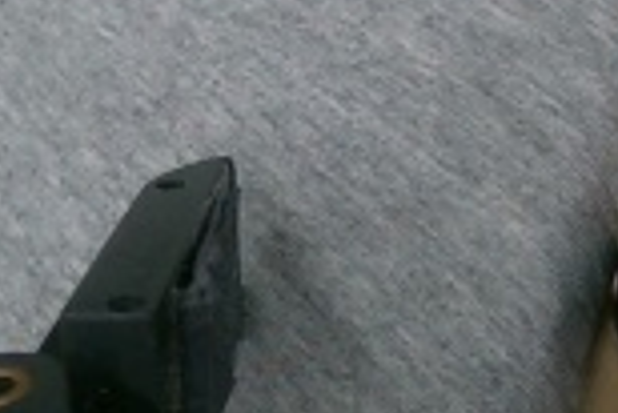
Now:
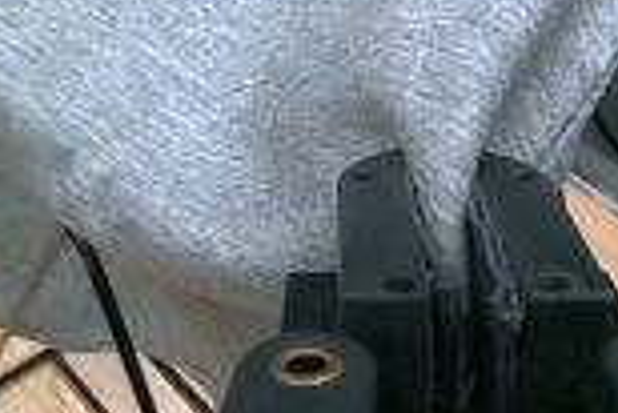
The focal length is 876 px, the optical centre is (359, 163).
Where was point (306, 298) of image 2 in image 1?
on the gripper
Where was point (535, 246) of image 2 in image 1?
on the gripper
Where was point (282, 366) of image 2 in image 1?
on the gripper
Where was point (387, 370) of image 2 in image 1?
on the gripper
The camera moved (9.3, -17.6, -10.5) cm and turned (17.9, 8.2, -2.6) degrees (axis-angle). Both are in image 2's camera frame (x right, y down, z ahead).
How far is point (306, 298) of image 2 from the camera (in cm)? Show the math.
Same point in image 1: it moves with the camera, so can't triangulate
Estimated depth ≈ 8.9 cm
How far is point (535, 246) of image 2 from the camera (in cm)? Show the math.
Same point in image 1: it moves with the camera, so can't triangulate
Estimated depth ≈ 8.6 cm
